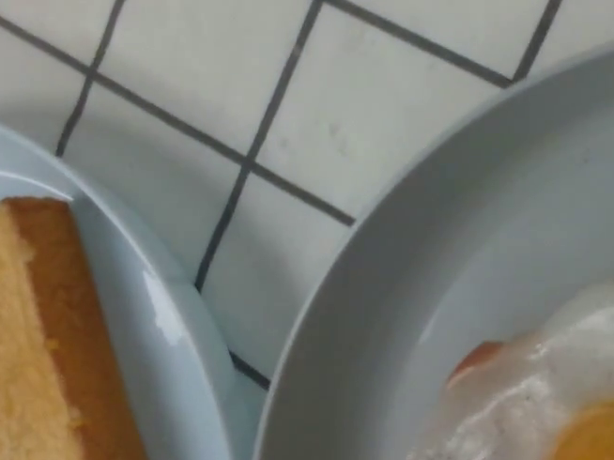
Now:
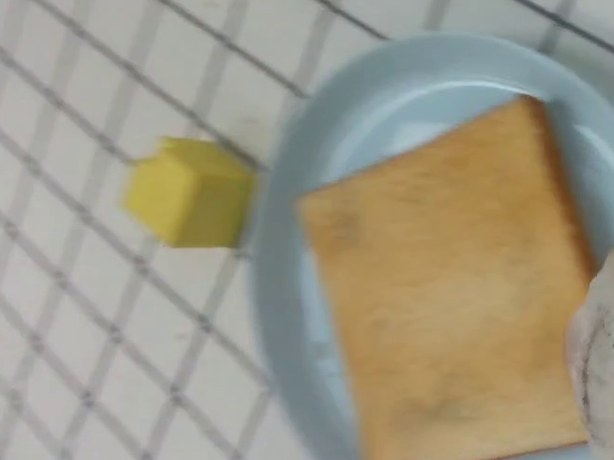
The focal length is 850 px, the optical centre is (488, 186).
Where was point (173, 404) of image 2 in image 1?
out of view
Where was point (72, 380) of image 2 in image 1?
out of view
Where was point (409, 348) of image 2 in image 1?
out of view
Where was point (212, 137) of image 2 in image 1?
out of view
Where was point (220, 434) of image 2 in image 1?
out of view
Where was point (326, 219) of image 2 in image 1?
out of view
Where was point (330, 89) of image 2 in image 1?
out of view
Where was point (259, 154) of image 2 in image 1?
out of view
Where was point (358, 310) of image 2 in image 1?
out of view
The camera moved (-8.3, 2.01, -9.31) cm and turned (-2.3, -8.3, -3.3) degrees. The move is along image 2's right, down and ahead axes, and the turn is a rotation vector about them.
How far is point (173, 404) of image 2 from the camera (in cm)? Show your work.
In image 1: out of view, so can't triangulate
Estimated depth ≈ 39.2 cm
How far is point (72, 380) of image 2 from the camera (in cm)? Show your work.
In image 1: out of view, so can't triangulate
Estimated depth ≈ 42.5 cm
